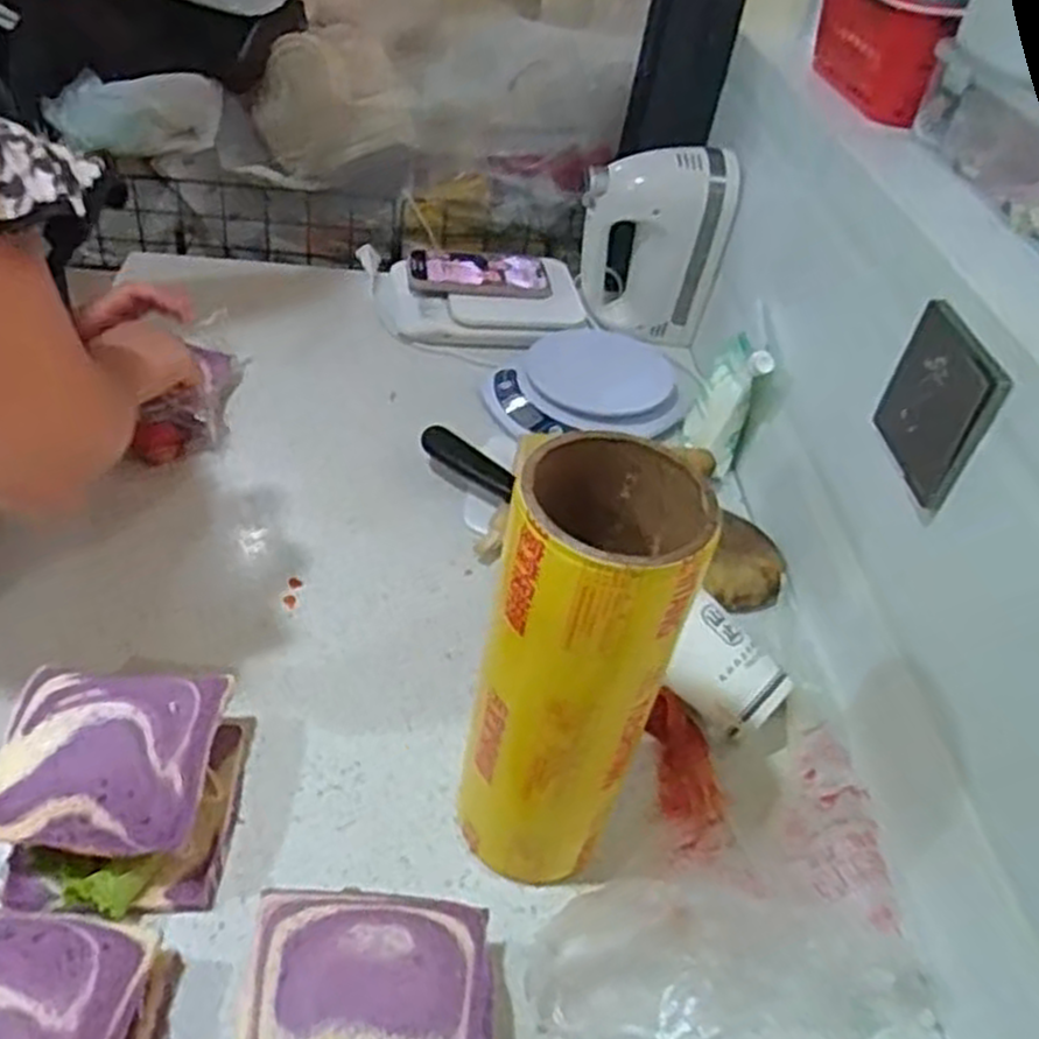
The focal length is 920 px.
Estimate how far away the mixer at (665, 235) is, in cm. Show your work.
Edge pixels: (669, 147), (669, 347)
Actual size ≈ 20.3 cm
Size in pixels = 347 − 147 = 200 px
Distance = focal length × actual size ÷ size in pixels = 920 × 20.3 ÷ 200 = 93.4 cm
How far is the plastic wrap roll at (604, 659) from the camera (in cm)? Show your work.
Edge pixels: (633, 437), (532, 886)
Actual size ≈ 23.6 cm
Size in pixels = √((633 − 532)² + (886 − 437)²) = 460 px
Distance = focal length × actual size ÷ size in pixels = 920 × 23.6 ÷ 460 = 47.2 cm
